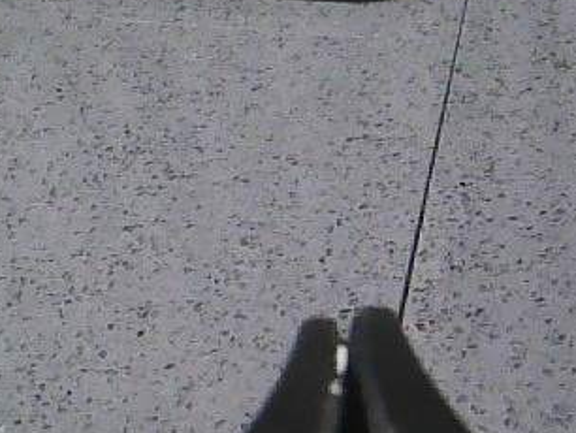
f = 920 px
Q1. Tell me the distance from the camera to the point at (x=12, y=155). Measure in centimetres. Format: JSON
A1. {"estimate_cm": 36.6}

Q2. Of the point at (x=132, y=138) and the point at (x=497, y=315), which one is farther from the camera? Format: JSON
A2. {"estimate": "point at (x=132, y=138)"}

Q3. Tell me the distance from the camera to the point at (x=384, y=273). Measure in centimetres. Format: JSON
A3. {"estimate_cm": 30.1}

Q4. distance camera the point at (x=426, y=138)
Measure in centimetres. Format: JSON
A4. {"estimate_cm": 34.0}

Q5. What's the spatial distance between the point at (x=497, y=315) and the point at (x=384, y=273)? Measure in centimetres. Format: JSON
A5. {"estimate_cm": 3.9}

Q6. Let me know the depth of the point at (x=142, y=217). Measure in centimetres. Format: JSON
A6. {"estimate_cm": 33.4}

